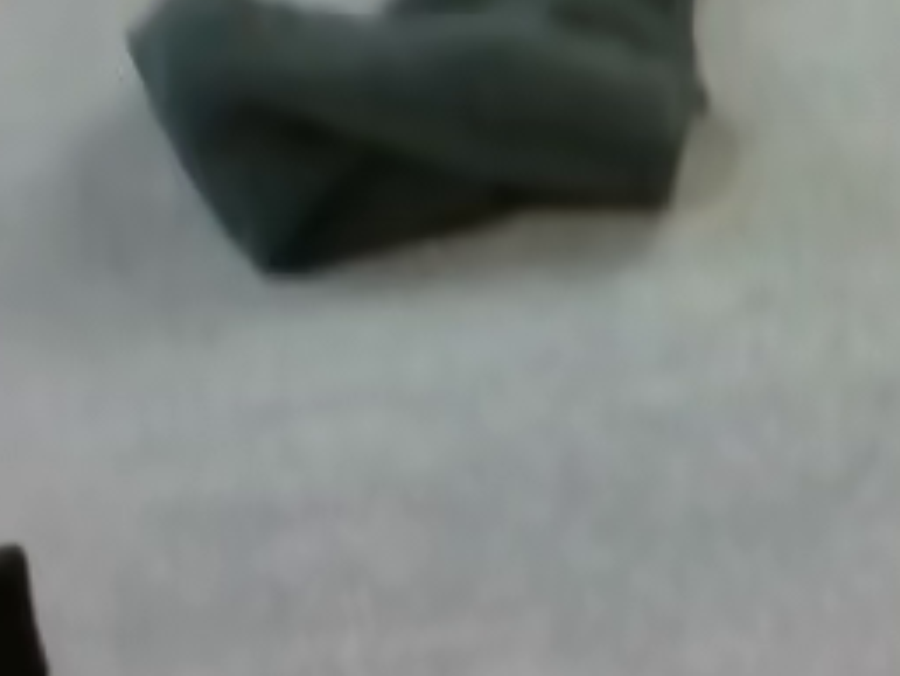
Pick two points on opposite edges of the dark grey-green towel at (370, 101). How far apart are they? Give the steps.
Actual size ~ 16.7 cm
Opposite edges: (181, 154), (691, 13)
Size in pixels = sqrt((691 - 181)**2 + (154 - 13)**2) = 529 px
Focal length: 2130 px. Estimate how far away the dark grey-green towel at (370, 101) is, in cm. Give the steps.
Depth = focal length * actual size / size in pixels = 2130 * 16.7 / 529 = 67.2 cm
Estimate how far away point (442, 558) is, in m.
0.565
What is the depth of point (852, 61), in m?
0.688
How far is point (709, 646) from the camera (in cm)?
52.9
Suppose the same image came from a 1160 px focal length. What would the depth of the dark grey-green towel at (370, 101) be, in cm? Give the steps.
Depth = focal length * actual size / size in pixels = 1160 * 16.7 / 529 = 36.6 cm
